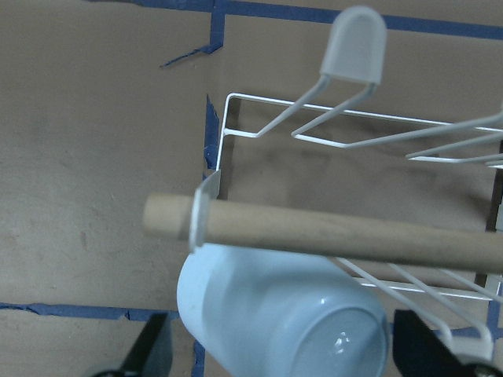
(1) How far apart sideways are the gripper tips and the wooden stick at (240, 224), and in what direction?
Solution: 1.6 cm left or so.
